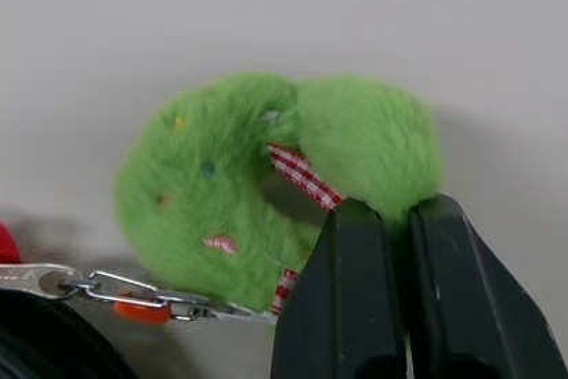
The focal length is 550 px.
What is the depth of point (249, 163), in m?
0.102
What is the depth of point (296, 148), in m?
0.104
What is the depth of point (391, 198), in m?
0.087
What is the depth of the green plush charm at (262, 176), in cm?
10.2
